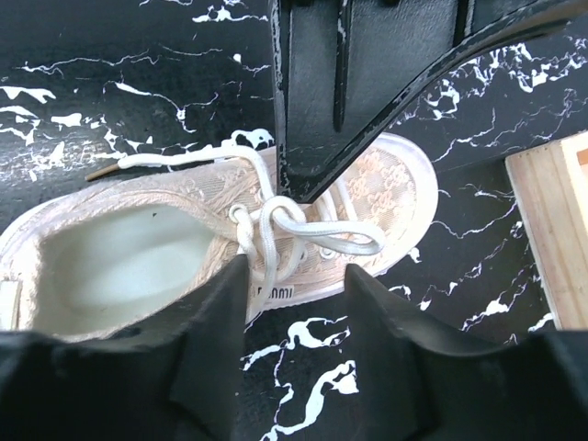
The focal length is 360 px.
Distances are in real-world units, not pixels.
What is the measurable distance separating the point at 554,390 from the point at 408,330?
47 millimetres

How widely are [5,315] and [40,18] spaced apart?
177 millimetres

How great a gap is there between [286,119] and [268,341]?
0.476 ft

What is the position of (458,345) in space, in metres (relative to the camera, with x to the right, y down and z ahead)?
(0.030, 0.023, 0.066)

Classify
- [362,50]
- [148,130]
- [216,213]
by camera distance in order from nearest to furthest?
[362,50] → [216,213] → [148,130]

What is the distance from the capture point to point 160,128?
215 millimetres

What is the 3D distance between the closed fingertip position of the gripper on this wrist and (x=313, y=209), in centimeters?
4.7

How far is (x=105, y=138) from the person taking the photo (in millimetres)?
202

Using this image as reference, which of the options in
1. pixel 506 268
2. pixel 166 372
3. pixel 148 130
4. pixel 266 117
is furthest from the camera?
pixel 506 268

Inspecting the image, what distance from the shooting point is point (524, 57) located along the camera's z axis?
1.216 feet

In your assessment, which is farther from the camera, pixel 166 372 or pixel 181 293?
pixel 181 293

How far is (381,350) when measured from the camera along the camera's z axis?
8.4 cm

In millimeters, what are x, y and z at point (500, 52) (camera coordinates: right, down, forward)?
(203, -172, 356)

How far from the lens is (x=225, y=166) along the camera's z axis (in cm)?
16.0

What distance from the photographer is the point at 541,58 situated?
0.38 m

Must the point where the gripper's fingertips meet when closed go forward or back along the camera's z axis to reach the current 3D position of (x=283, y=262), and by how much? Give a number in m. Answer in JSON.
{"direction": "forward", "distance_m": 0.024}

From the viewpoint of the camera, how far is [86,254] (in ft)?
0.51

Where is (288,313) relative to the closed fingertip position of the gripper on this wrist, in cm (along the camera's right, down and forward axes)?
(-0.4, 3.8, 8.4)

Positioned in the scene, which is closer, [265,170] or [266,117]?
[265,170]

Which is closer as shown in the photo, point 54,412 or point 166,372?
point 54,412

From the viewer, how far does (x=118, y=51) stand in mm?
211

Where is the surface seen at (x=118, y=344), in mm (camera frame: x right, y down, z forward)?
(-32, 21, 63)

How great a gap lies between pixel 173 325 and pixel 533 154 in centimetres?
33.9

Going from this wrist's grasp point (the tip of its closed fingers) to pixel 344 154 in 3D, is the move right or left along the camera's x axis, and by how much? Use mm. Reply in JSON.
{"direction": "right", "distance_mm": 19}

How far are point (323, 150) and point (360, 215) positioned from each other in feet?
0.31

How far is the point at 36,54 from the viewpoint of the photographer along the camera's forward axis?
7.63 inches

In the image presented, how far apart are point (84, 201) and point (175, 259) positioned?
50mm
